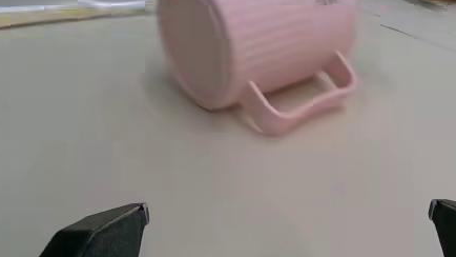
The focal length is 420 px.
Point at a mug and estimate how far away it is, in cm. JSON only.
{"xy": [253, 34], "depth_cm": 20.9}
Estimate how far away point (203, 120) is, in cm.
24.7
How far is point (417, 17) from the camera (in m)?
0.424
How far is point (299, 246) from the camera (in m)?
0.175
